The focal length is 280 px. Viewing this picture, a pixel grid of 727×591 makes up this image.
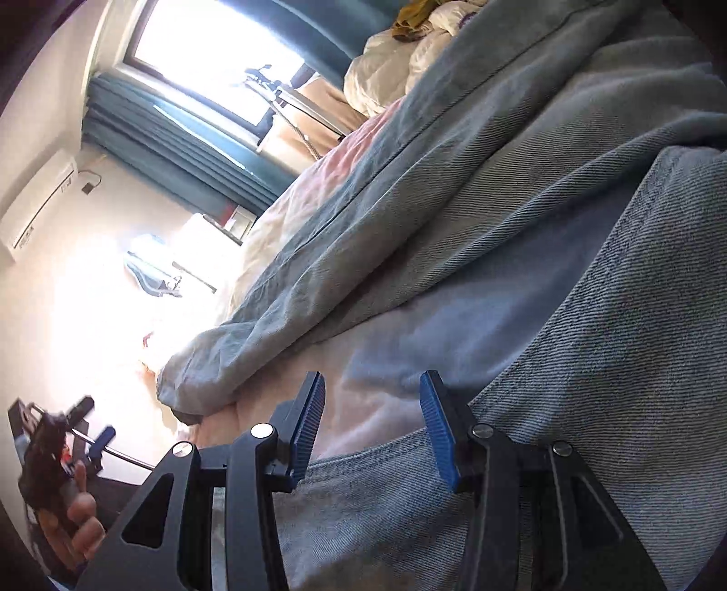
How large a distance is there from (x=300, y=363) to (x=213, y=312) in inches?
16.31

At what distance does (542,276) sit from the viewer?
96 millimetres

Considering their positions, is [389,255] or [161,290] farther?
[161,290]

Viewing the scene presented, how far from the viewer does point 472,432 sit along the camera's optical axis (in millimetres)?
74

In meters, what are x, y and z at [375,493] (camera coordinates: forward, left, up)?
(0.110, -0.003, -0.088)

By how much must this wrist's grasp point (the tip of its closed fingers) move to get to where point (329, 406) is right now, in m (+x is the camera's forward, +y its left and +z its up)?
(0.032, 0.026, -0.025)

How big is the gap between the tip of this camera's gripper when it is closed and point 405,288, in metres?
0.06

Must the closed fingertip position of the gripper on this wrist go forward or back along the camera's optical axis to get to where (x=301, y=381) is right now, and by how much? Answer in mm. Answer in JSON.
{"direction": "forward", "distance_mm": 67}

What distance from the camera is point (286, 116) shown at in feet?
3.13

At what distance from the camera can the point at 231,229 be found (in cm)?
142.1

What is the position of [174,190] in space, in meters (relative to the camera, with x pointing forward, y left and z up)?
(1.469, 1.358, 0.807)

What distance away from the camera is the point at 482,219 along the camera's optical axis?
12.9 cm

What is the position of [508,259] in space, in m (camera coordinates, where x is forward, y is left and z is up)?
(0.112, -0.062, 0.021)

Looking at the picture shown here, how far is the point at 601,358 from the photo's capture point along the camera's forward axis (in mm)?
64

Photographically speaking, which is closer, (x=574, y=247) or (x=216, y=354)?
(x=574, y=247)

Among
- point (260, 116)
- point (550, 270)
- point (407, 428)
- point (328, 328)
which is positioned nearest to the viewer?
point (550, 270)

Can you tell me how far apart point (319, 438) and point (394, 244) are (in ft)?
0.42

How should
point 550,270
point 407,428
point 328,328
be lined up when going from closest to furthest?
point 550,270
point 407,428
point 328,328

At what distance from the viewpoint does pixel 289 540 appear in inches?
4.78

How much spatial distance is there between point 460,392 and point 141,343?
1698 millimetres

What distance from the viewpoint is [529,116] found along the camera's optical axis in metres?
0.11

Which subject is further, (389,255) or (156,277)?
(156,277)

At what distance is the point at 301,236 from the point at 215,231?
1180 millimetres

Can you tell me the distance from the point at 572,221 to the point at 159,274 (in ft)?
6.29

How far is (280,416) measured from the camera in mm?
88

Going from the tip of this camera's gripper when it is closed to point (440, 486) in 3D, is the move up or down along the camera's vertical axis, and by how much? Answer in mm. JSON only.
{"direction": "down", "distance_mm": 34}

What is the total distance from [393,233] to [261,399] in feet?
0.61
